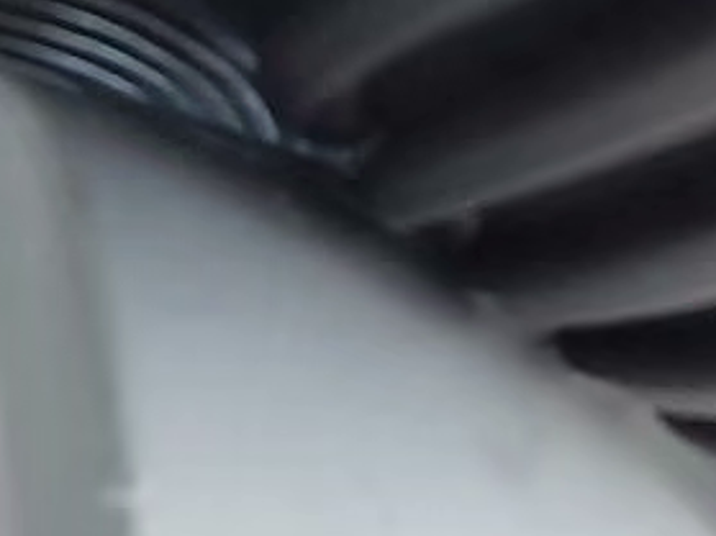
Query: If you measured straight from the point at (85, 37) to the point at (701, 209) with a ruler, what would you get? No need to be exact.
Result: ~5 centimetres
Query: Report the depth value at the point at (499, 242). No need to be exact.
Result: ~7 centimetres
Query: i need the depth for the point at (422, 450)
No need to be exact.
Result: ~6 centimetres
